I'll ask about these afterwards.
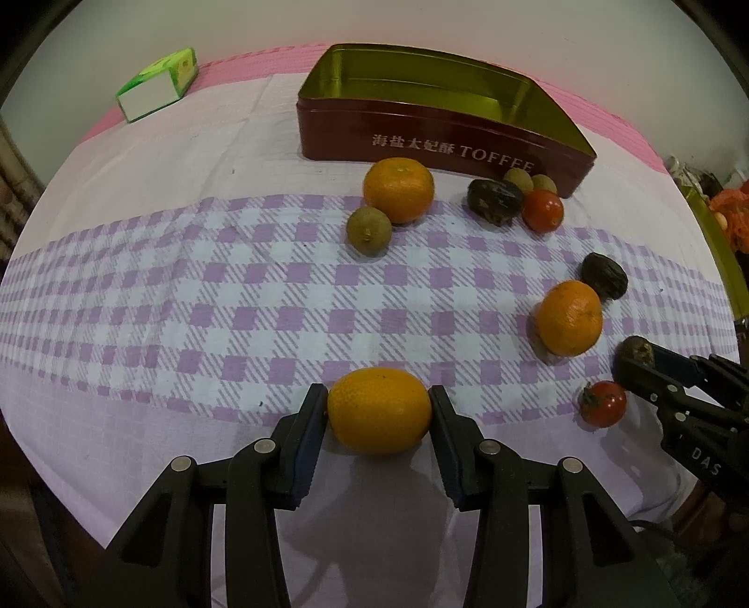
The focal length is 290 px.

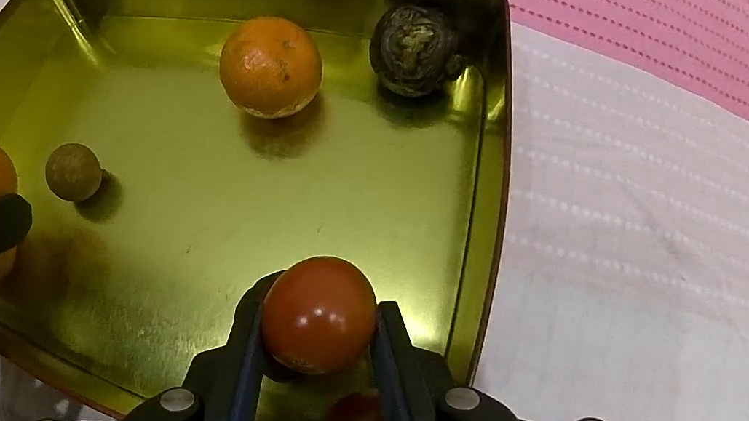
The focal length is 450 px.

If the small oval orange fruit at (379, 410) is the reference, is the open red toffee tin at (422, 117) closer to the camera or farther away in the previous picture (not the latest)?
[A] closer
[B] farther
B
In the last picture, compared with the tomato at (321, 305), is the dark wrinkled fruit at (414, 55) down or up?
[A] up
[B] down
A
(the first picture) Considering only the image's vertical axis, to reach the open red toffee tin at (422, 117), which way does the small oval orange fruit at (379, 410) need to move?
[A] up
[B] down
A
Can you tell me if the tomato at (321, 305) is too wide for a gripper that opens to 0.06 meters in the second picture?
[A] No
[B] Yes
A
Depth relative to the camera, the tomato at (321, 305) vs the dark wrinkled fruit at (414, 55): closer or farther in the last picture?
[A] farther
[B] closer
B
